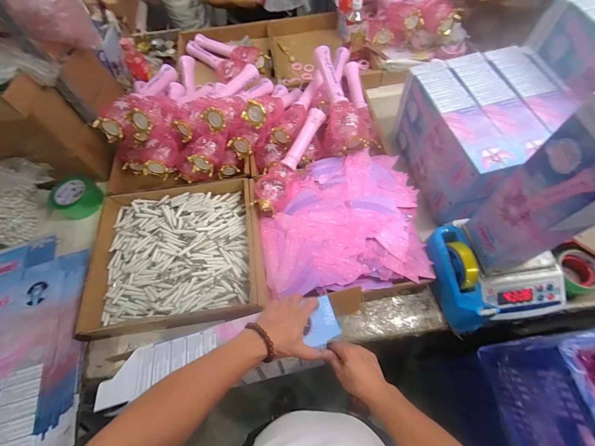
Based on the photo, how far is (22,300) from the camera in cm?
59.9

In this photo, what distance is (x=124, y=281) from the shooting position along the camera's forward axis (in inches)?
26.26

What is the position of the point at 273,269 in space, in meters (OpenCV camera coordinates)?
(-0.055, 0.107, 0.645)

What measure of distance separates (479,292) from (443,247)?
0.113 meters

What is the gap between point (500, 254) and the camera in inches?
21.03

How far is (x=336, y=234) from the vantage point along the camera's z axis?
2.102 ft

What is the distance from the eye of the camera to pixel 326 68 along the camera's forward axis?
2.524 feet

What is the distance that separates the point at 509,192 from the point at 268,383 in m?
1.131

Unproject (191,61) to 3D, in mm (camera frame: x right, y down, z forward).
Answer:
(-348, -532, 925)

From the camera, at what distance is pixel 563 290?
1.935 ft

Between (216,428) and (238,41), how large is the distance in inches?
60.35

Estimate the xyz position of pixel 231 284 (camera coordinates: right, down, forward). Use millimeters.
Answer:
(-155, 144, 658)

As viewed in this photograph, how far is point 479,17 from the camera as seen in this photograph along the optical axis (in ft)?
3.124

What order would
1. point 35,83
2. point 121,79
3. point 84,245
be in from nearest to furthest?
point 35,83 < point 84,245 < point 121,79

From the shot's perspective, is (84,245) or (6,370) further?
(84,245)

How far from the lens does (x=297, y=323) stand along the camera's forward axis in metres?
0.477

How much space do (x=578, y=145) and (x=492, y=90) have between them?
347 mm

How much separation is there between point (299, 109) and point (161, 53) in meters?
0.714

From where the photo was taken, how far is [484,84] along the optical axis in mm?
648

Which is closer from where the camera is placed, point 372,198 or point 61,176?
point 372,198

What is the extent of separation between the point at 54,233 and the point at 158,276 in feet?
1.151

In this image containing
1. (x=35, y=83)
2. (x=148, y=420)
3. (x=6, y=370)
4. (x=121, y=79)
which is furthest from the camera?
(x=121, y=79)

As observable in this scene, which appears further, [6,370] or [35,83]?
[35,83]
